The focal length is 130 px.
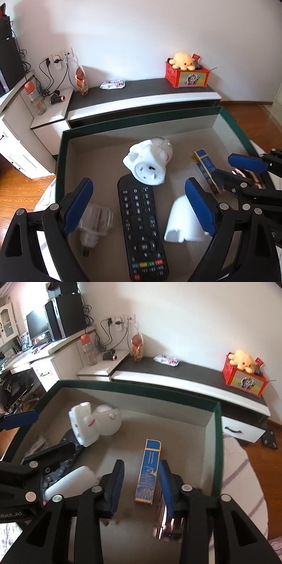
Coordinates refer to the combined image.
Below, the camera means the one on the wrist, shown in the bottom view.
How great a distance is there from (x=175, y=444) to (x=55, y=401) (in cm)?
22.6

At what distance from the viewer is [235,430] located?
81.2 centimetres

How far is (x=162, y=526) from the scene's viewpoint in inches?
3.47

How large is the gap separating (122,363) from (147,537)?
1.070m

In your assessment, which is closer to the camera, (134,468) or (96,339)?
(134,468)

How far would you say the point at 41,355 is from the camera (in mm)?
622

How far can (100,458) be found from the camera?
172 mm

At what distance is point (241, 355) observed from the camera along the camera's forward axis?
0.597 meters

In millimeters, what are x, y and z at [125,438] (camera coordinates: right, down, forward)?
(-22, 22, 191)

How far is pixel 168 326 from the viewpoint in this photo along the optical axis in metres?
0.782

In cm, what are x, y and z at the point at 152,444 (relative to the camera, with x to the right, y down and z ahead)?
(1.4, 2.6, 16.5)

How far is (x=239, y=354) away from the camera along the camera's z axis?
606mm

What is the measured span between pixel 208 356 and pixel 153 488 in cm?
106.0

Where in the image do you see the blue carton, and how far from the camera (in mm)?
(148, 473), 143 mm

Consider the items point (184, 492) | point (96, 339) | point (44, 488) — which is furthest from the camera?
point (96, 339)

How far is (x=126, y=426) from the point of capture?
20.3cm

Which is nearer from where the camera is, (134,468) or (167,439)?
(134,468)

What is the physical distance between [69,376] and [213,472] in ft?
3.356
